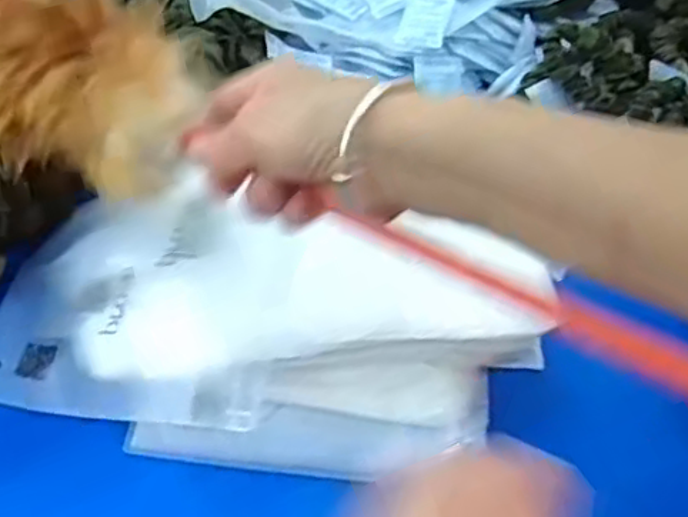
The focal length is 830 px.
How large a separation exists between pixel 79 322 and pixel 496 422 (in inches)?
9.24

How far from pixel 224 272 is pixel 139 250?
6.6 cm

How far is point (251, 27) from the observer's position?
565mm

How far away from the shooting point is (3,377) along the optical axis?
0.454 metres

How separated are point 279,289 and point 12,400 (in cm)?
16.0

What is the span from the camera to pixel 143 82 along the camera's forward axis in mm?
377

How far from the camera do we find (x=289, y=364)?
41.0 cm

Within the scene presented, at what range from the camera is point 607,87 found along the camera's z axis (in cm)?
54.3

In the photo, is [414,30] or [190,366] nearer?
[190,366]

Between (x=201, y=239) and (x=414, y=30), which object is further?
(x=414, y=30)

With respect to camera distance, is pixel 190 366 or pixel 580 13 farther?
pixel 580 13

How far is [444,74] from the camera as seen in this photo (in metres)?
0.567

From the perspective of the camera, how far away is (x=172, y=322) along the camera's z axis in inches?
17.35

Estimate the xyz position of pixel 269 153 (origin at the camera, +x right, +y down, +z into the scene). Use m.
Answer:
(-0.031, -0.043, 0.330)

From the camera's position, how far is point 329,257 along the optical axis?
16.90 inches

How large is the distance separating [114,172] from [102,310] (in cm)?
10.6

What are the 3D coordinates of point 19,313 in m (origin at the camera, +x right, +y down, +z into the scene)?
(-0.190, 0.031, 0.475)

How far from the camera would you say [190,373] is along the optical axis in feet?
1.401

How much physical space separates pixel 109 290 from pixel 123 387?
2.34 inches

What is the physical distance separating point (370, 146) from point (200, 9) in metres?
0.262

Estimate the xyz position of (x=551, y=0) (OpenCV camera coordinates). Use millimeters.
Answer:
(141, -177, 562)
